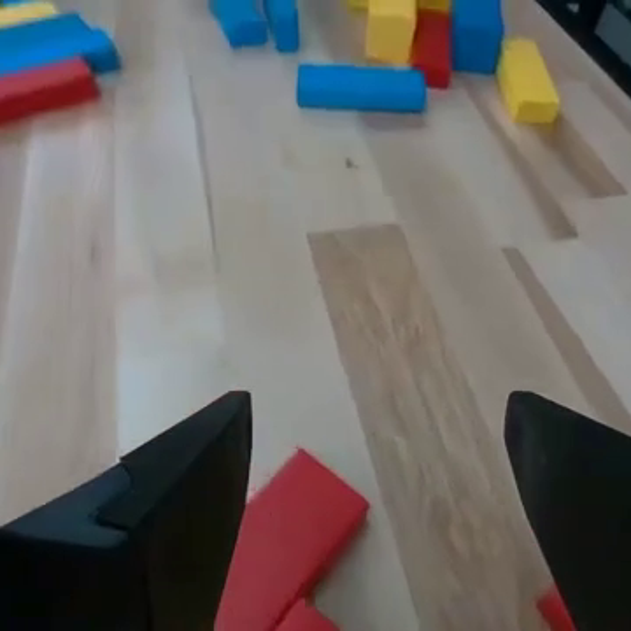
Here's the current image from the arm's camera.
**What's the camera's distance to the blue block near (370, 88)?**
32.8cm

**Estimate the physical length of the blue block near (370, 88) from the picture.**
7.3cm

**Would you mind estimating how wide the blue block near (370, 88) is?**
2.5cm

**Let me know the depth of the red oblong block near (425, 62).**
34.7cm

